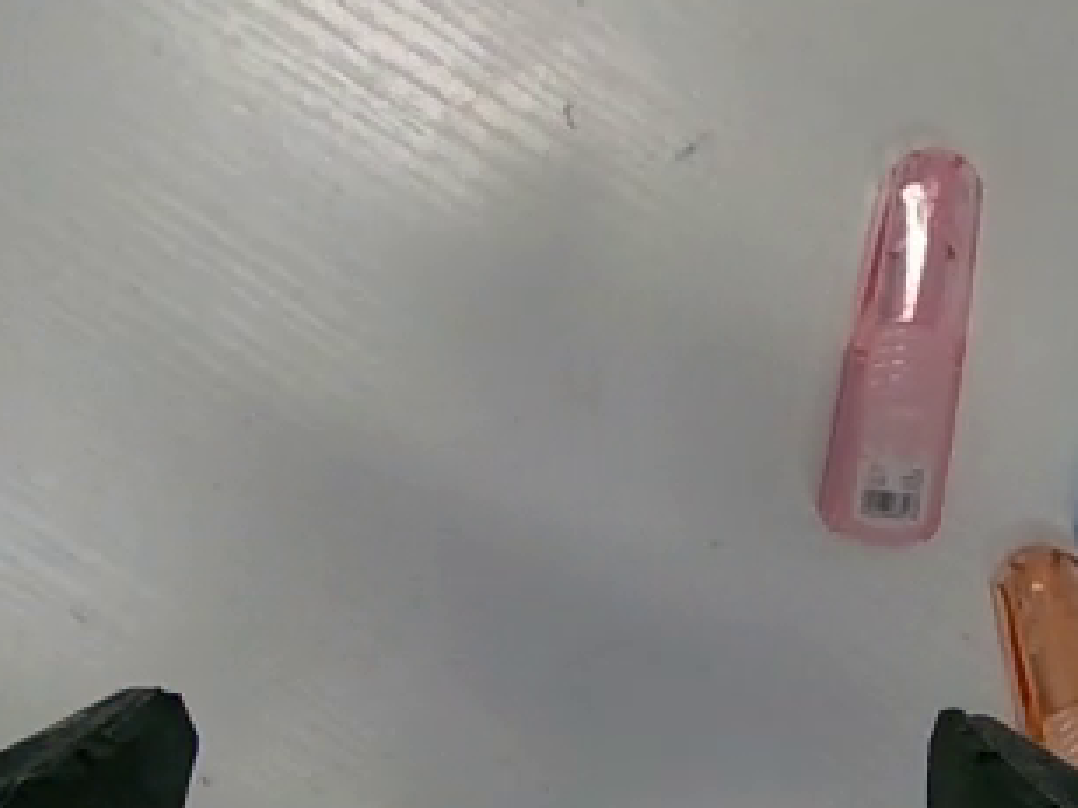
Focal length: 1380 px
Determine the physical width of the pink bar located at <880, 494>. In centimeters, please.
2.5 cm

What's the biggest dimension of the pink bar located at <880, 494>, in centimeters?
8.4 cm

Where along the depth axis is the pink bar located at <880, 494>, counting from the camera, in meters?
0.303 m

